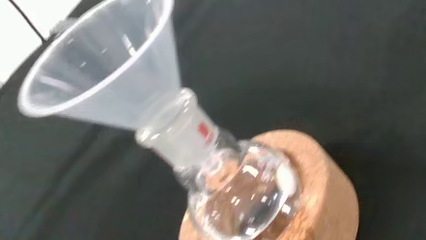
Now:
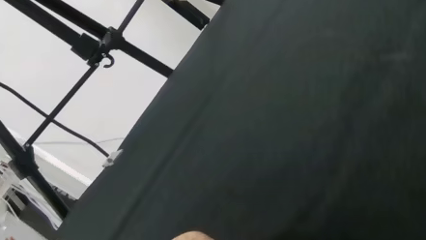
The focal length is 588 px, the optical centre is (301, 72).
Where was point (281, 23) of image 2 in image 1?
out of view
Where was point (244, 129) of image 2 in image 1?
[267, 40]
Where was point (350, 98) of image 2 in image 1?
[396, 44]
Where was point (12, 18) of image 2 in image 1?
out of view
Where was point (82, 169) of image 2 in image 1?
out of view
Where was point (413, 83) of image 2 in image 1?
out of view
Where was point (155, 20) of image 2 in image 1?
out of view
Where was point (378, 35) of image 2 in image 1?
out of view
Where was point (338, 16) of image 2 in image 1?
out of view
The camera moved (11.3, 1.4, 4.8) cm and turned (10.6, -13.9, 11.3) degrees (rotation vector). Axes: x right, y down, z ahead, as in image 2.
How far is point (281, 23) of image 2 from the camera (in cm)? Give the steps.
Same point in image 1: out of view, so can't triangulate
Depth ≈ 45.1 cm
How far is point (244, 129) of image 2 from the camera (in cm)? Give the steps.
Same point in image 1: (267, 40)
Lens distortion: small
Without the rotation = (267, 40) rotated by (-10.6, 13.9, -11.3) degrees = (416, 143)
Parallax in x = 416 - 244 = 172 px
Pixels from centre = 416 - 301 = 115 px
Depth = (focal length × move right - pixels from centre × move ahead) / parallax = (588 × 11.3 - 115 × 4.8) / 172 = (6644.4 - 552) / 172 = 6092.4 / 172 = 35.4 cm
